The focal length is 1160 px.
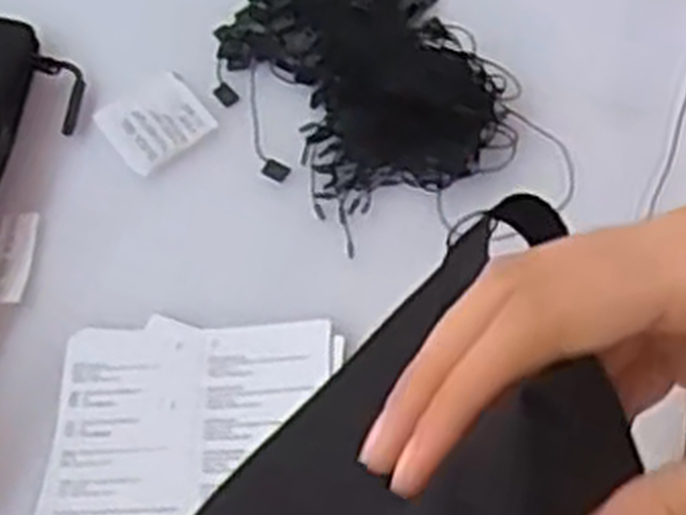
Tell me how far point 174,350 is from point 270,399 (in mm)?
43

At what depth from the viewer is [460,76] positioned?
1.489ft

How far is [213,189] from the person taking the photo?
467mm

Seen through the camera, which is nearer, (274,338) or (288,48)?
(274,338)

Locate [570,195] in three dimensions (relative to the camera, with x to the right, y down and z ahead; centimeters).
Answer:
(8.8, -2.4, 44.2)

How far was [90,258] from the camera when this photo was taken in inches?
18.04

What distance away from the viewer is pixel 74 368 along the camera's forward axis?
0.437 m

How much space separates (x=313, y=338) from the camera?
428 mm

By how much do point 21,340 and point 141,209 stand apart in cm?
6.8

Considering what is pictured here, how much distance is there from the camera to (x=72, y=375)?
0.437 meters

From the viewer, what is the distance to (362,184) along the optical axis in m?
0.455

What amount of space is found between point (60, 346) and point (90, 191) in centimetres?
6.7

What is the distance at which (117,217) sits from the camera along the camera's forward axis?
0.465m

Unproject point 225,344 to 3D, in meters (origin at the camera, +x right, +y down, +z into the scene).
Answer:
(-0.043, 0.032, 0.433)

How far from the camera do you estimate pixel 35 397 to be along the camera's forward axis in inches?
17.15

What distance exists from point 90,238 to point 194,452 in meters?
0.102

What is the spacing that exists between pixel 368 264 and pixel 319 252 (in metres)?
0.020

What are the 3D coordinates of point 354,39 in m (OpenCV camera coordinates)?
(0.005, -0.090, 0.475)

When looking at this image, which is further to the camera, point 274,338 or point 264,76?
point 264,76

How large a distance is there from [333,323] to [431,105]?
94mm
